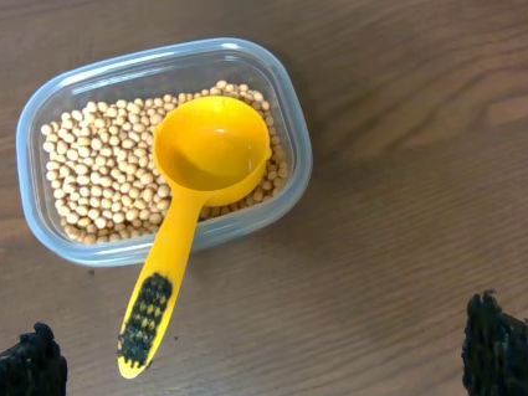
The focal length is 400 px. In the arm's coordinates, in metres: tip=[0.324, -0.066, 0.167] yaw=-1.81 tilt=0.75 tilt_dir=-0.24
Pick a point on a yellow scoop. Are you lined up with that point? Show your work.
Yellow scoop: at (210, 134)
Spot straight below the gripper: (248, 349)
Offset right in the picture ~ -0.025 m
Offset up in the picture ~ 0.125 m
Picture right, in the arm's axes = (cos(yaw), sin(yaw)) = (cos(-1.81), sin(-1.81)) = (-0.237, -0.972)
Picture up, in the arm's axes = (-sin(yaw), cos(yaw)) = (0.972, -0.237)
Move = offset right * picture right + offset up * picture up = -0.025 * (-0.237, -0.972) + 0.125 * (0.972, -0.237) = (0.127, -0.005) m
New position = tip + move = (0.324, -0.066) + (0.127, -0.005) = (0.451, -0.071) m
Length of the move = sqrt(0.127**2 + (-0.005)**2) = 0.127 m
Lined up (within 0.02 m)? 0.127 >= 0.02, so no
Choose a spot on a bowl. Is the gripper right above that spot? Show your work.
Bowl: at (180, 68)
Spot straight below the gripper: (248, 349)
Offset right in the picture ~ -0.044 m
Offset up in the picture ~ 0.162 m
Picture right, in the arm's axes = (cos(yaw), sin(yaw)) = (cos(-1.81), sin(-1.81)) = (-0.237, -0.972)
Picture up, in the arm's axes = (-sin(yaw), cos(yaw)) = (0.972, -0.237)
Move = offset right * picture right + offset up * picture up = -0.044 * (-0.237, -0.972) + 0.162 * (0.972, -0.237) = (0.168, 0.004) m
New position = tip + move = (0.324, -0.066) + (0.168, 0.004) = (0.492, -0.062) m
Length of the move = sqrt(0.168**2 + 0.004**2) = 0.168 m
Lined up (within 0.02 m)? 0.168 >= 0.02, so no
